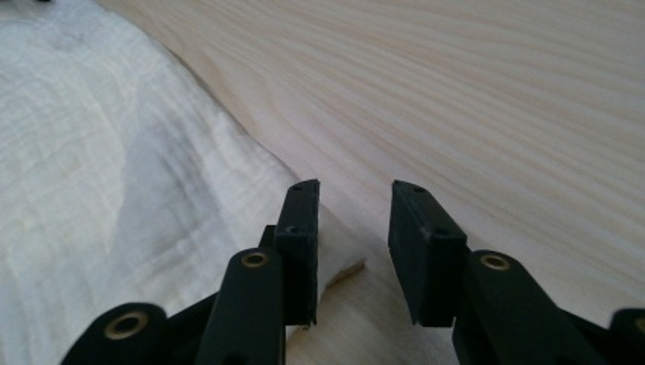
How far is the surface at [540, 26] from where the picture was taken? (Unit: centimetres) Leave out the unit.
17.0
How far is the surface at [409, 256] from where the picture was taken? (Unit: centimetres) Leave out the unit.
7.8
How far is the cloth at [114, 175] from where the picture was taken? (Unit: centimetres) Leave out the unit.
15.0
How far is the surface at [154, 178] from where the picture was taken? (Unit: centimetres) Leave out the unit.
14.7
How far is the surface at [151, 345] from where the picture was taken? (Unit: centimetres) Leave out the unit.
5.0
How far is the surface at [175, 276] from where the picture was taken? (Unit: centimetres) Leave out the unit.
12.4
